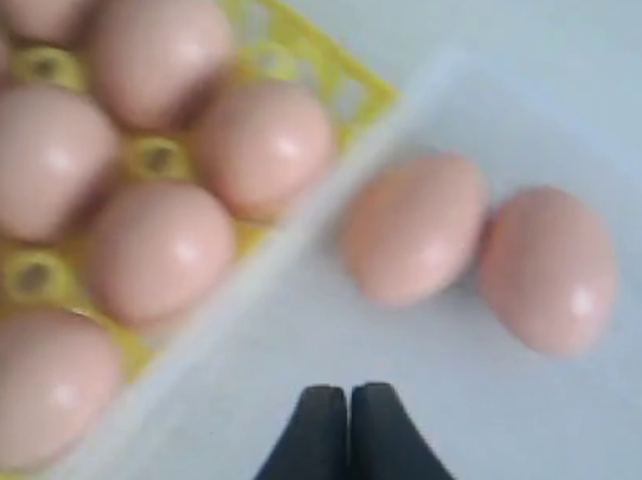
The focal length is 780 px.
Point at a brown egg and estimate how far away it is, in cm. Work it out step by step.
Pixel: (549, 265)
Edges: (525, 343), (574, 196)
Apparent span = √((574 - 525)² + (343 - 196)²) = 155 px
Actual span ≈ 5.0 cm
Depth = focal length · actual span / apparent span = 780 · 5.0 / 155 = 25.2 cm
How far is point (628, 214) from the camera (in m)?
0.299
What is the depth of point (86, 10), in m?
0.242
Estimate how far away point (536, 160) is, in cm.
30.3
